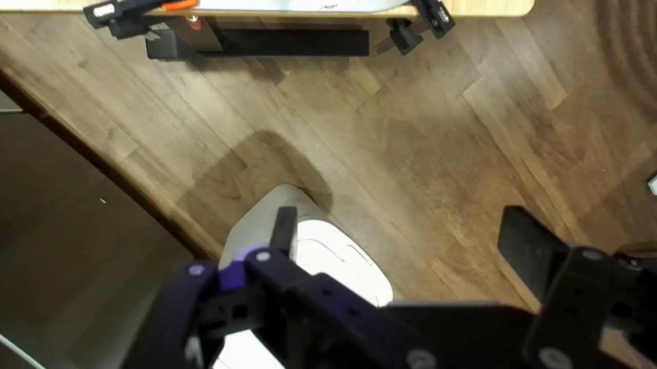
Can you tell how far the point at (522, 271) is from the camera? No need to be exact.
14 centimetres
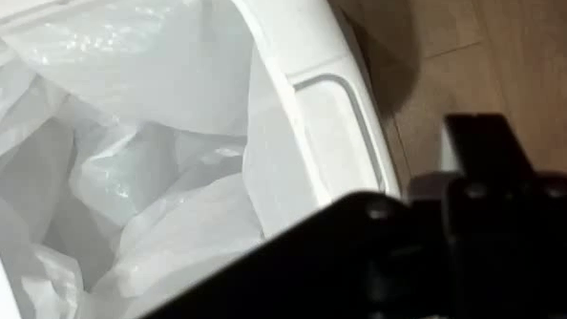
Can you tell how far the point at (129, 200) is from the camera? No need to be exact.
69 centimetres
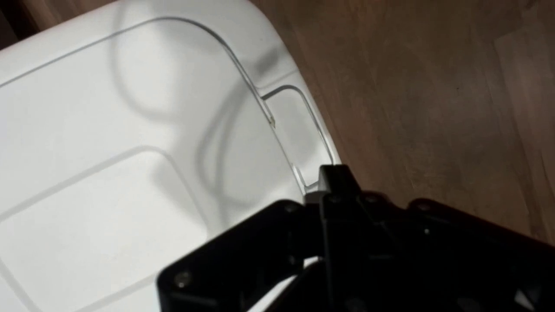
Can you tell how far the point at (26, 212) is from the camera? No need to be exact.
26 centimetres
